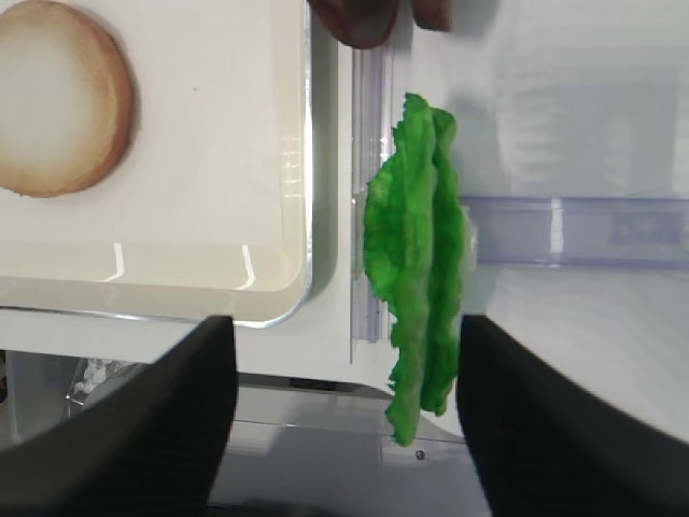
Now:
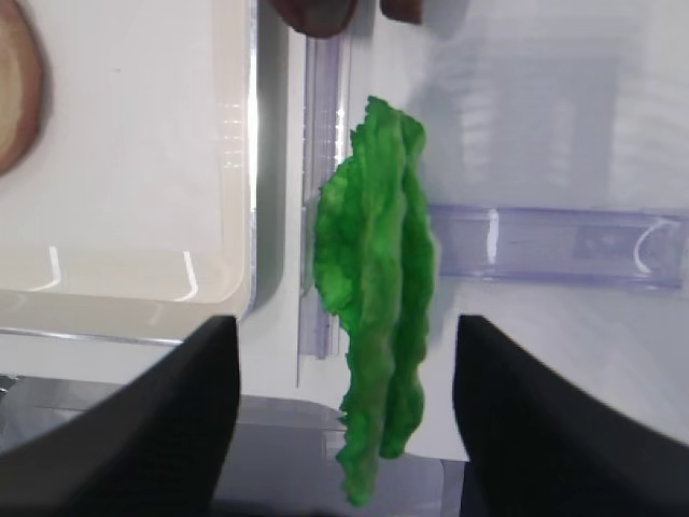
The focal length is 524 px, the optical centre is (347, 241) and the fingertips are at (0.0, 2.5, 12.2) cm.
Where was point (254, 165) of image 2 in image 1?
[309, 163]
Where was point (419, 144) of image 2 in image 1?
[450, 131]
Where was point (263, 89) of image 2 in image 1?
[316, 100]
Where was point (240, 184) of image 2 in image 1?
[298, 182]
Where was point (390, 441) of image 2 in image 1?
[431, 391]
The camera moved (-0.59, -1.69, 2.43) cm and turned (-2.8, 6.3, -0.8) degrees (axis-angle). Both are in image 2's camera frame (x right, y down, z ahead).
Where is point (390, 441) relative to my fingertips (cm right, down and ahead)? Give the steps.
Match in image 1: (431, 391)
Lens distortion: small
Without the rotation = (431, 391) rotated by (2.8, -6.3, 0.8) degrees = (370, 363)
Parallax in y = 363 - 441 = -78 px
Pixels from centre = 363 - 241 = 122 px
Depth = (focal length * move down - pixels from centre * move ahead) / parallax = (524 * (-1.69) - 122 * 2.43) / (-78) = (-885.56 - 296.46) / (-78) = -1182.02 / (-78) = 15.2 cm
Right of the camera = (x - centre x) * depth / focal length = (390 - 347) * 15.2 / 524 = 1.2 cm
Down from the camera = (y - centre y) * depth / focal length = (441 - 241) * 15.2 / 524 = 5.8 cm
Offset = (right, down, depth) - fingertips = (1.2, 5.8, 15.2) - (0.0, 2.5, 12.2) = (1.2, 3.3, 3.0) cm
Between the fingers? no
